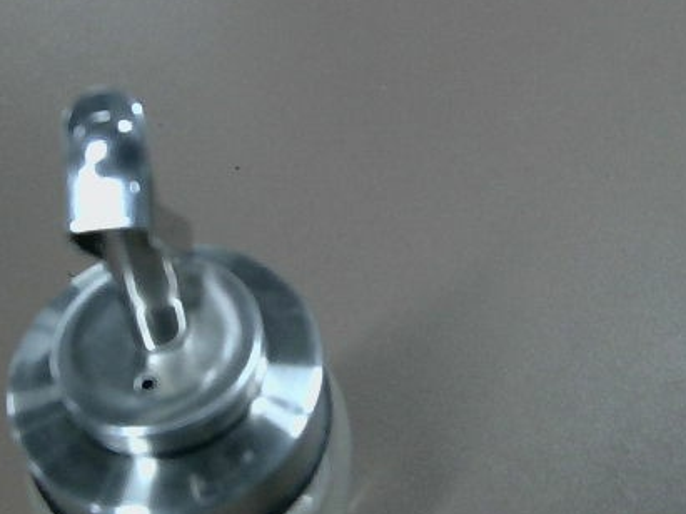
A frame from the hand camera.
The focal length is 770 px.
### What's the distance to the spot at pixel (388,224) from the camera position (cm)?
Approximately 35.1 cm.

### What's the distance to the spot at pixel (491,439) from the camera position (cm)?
Approximately 28.8 cm.

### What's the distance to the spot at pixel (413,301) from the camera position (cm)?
Approximately 32.5 cm.

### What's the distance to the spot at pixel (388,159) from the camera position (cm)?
Approximately 37.5 cm.

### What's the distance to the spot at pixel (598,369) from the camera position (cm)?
Approximately 30.4 cm.

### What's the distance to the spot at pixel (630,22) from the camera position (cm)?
Approximately 43.3 cm.

